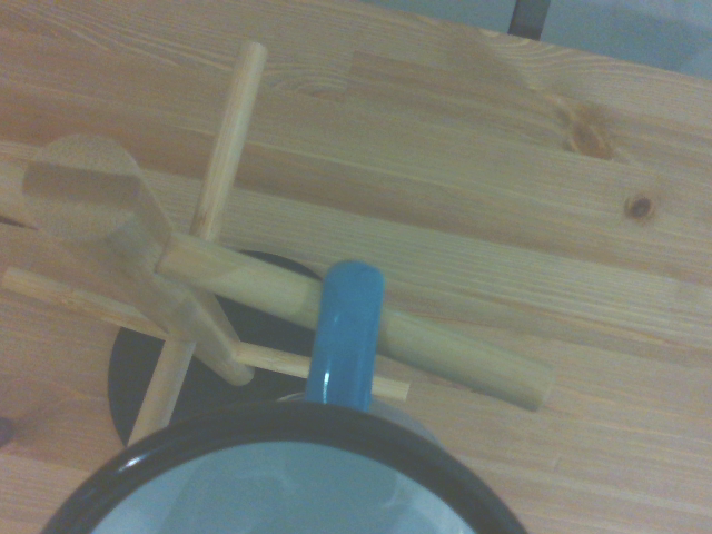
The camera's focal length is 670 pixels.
Input: Estimate depth: pixel (68, 263).
A) 444 millimeters B) 264 millimeters
Output: A
Input: Depth ordering question: pixel (455, 167) in front of pixel (161, 268) relative to the camera?
A) Yes B) No
Output: B
Input: what is distance of pixel (560, 251) to the camera
A) 467 millimeters B) 915 millimeters
Output: A
Input: Pixel (582, 94) is how far from the camera?
A) 498 millimeters B) 942 millimeters
Output: A
Input: Depth comparison between pixel (659, 398) and pixel (285, 363): which is farther?
A) pixel (659, 398) B) pixel (285, 363)
Output: A
Input: Could you tell me how far apart pixel (560, 251) and pixel (285, 363) really are?
A) 468 millimeters B) 250 millimeters C) 134 millimeters D) 71 millimeters
Output: B
Input: Determine the distance from pixel (582, 94) to pixel (455, 167).
A) 113 millimeters B) 55 millimeters
Output: A
